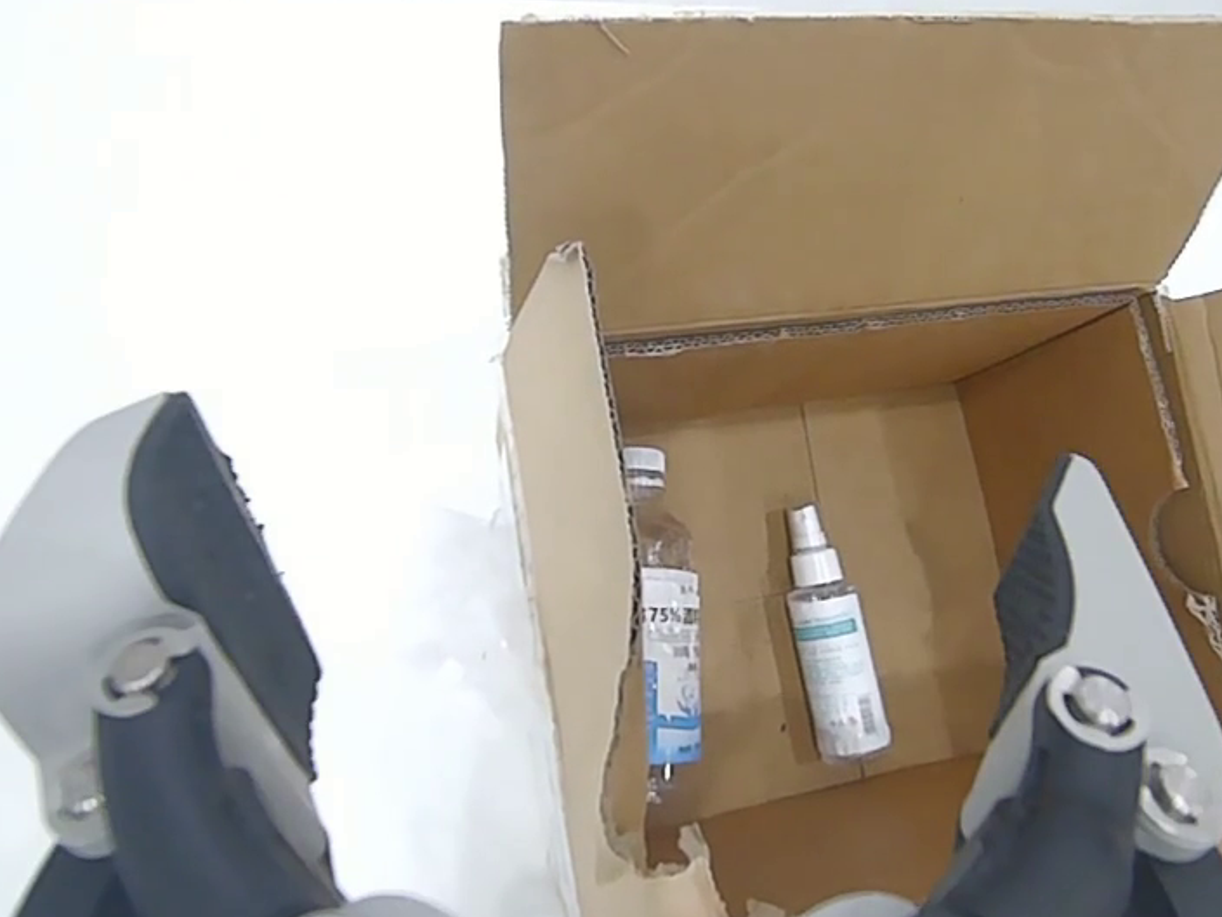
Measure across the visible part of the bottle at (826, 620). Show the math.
Physical size ≈ 13.7 cm
Edge pixels: (801, 507), (858, 758)
Size in pixels = √((858 − 801)² + (758 − 507)²) = 257 px
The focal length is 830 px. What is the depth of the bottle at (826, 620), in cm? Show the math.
Depth = focal length × physical size / size in pixels = 830 × 13.7 / 257 = 44.2 cm
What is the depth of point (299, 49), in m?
0.49
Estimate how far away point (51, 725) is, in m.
0.08
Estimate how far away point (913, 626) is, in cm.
49.1
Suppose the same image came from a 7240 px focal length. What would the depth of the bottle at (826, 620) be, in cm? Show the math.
Depth = focal length × physical size / size in pixels = 7240 × 13.7 / 257 = 385.9 cm
